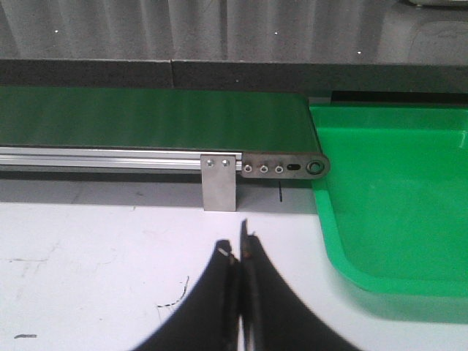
TCP lateral offset to the green bin at (398,212): right by 0.163 m
the green bin at (398,212) ahead of fingertips along the approach axis: 0.230 m
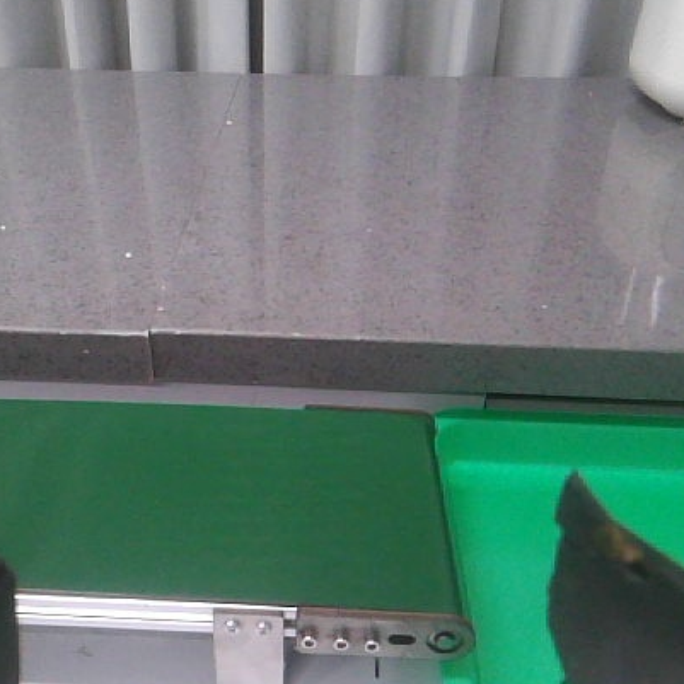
TCP lateral offset to the green tray at (623,645): right by 0.038 m
